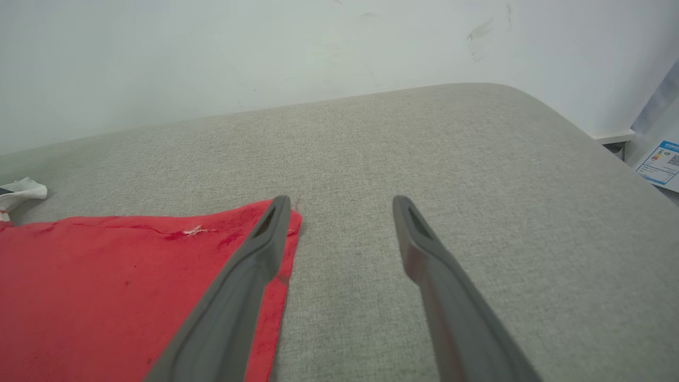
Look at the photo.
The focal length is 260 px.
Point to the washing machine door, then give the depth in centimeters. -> Not in view
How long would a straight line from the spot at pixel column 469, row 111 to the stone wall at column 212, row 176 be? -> Not visible
